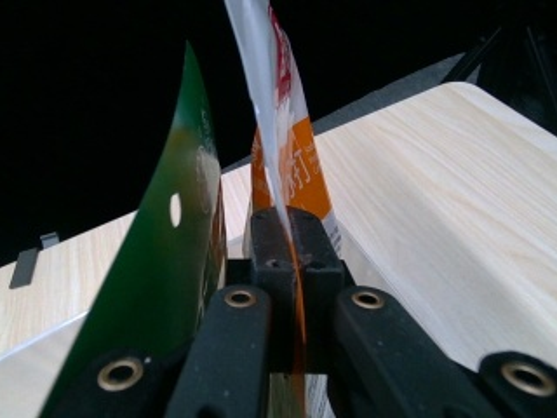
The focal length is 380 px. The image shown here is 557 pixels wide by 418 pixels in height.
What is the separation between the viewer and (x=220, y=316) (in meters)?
0.065

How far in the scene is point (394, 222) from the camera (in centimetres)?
33.6

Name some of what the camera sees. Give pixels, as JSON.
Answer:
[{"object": "orange-and-white snack pouch", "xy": [284, 148]}]

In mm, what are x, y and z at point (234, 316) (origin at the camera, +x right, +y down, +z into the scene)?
(-8, 19, 66)

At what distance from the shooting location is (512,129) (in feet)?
1.255

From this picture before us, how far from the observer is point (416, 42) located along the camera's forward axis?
112.4cm

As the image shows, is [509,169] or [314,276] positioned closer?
[314,276]

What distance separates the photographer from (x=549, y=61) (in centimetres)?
111.4

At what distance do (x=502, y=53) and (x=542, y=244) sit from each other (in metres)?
1.095

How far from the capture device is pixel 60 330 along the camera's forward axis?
0.694 ft

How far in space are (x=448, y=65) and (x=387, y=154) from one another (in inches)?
42.82

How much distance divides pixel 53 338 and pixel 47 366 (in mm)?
26

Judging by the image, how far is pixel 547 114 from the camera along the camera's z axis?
1177mm

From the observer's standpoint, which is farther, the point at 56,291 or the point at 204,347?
the point at 56,291

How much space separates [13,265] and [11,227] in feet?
2.004

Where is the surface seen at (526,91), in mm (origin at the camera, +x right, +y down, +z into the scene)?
(750, -358, 1220)

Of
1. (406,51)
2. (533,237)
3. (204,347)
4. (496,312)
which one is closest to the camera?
(204,347)

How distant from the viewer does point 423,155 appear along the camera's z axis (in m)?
0.379
